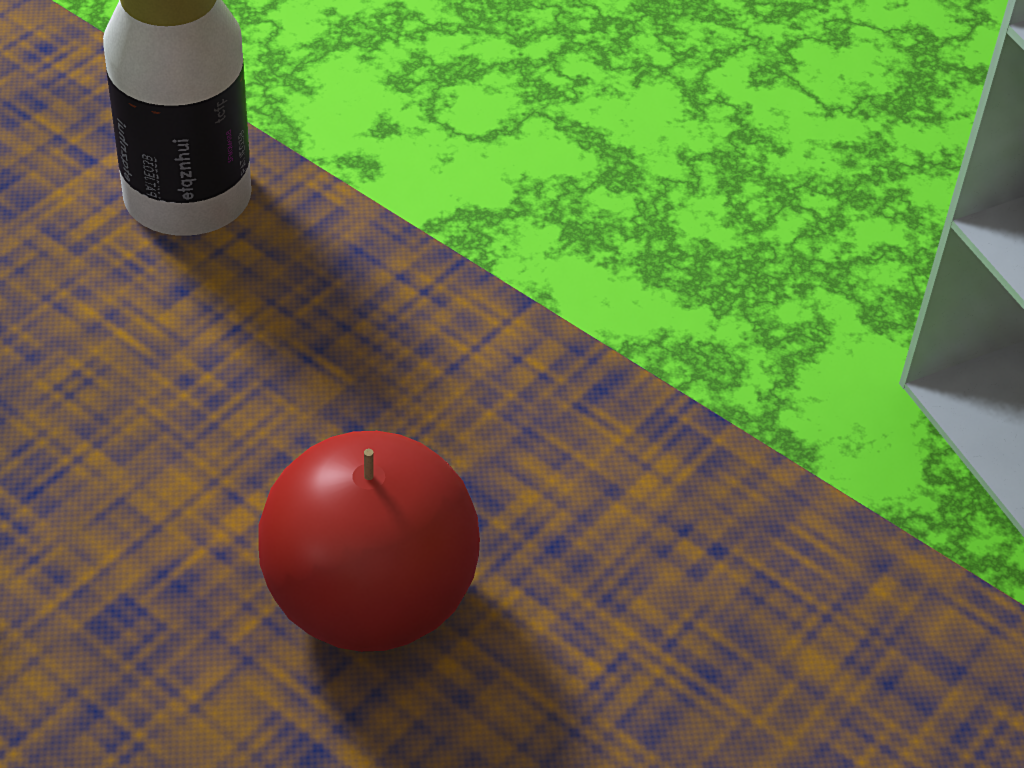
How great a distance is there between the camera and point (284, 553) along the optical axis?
1.800 ft

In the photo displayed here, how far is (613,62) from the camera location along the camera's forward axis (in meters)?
2.060

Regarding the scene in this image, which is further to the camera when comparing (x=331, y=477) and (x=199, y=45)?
(x=199, y=45)

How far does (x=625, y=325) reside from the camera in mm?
1819

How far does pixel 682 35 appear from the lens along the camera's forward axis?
2.094m

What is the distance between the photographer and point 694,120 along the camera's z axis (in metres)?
2.007

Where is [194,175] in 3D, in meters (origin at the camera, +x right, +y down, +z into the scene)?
(-0.103, -0.068, 0.667)

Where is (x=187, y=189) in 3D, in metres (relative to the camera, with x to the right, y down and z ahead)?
(-0.106, -0.064, 0.671)

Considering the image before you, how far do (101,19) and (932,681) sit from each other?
1640 mm

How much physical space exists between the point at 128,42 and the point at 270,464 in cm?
13.9

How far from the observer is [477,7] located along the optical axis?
82.99 inches

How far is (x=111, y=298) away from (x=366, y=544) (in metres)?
0.171

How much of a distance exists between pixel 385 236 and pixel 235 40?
0.281ft

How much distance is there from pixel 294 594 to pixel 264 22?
62.77 inches

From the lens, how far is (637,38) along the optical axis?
208.7 cm

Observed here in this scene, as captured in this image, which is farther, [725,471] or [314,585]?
[725,471]

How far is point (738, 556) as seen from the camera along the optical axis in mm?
609

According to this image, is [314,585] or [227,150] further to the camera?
[227,150]

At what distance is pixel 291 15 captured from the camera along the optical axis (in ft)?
6.840

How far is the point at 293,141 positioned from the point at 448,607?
1.443 m

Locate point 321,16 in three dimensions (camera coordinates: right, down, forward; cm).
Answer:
(-19.4, -37.4, 208.6)
